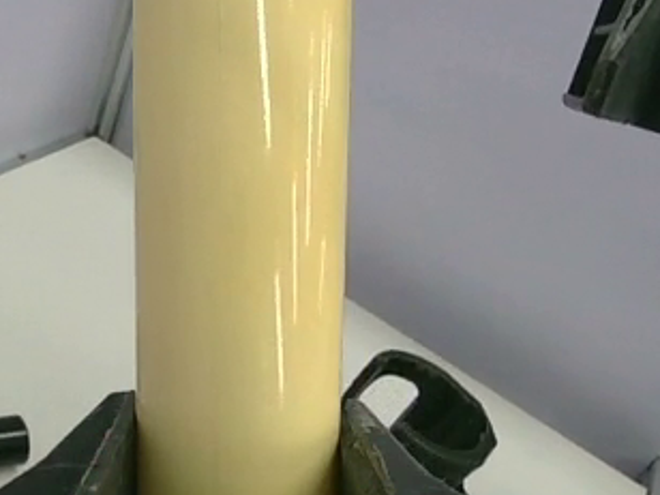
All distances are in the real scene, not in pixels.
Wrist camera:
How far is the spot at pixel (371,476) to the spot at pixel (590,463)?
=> 805 mm.
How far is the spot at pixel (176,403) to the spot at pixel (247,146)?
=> 38 mm.
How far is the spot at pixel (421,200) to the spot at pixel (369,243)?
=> 78 mm.
